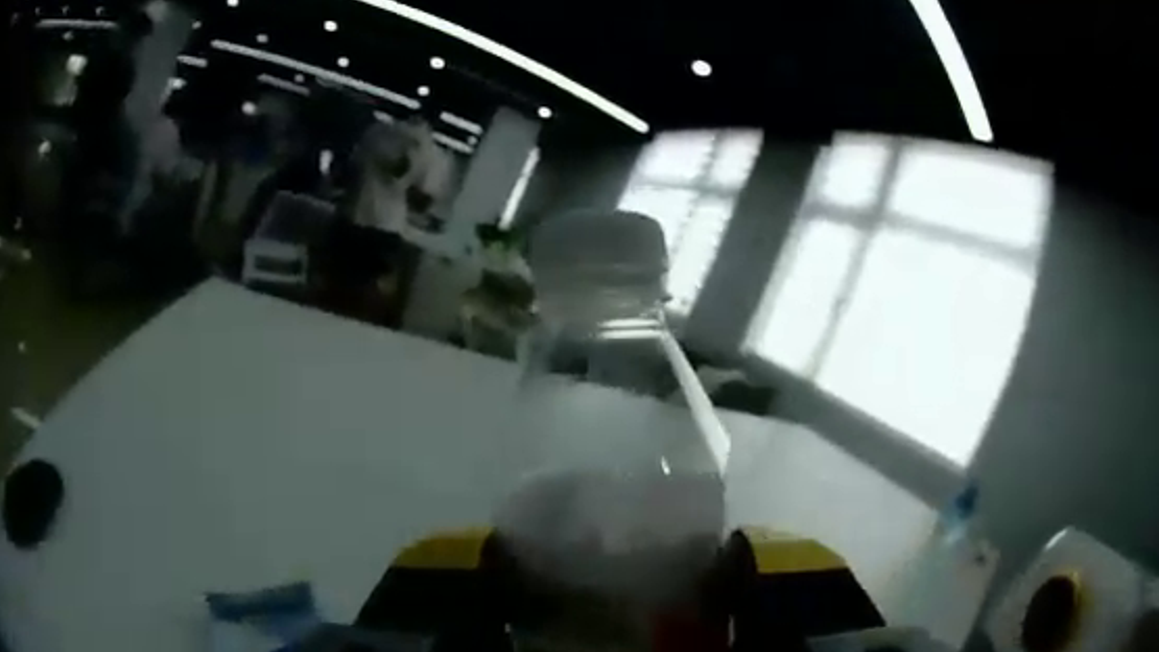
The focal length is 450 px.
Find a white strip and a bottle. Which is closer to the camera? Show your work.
White strip: at (372, 1), depth ≈ 251.9 cm
Bottle: at (612, 513), depth ≈ 8.0 cm
Depths: 8.0 < 251.9
Closer: bottle
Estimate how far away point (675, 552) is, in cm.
8.1
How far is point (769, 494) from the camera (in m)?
0.97
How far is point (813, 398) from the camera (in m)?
2.49
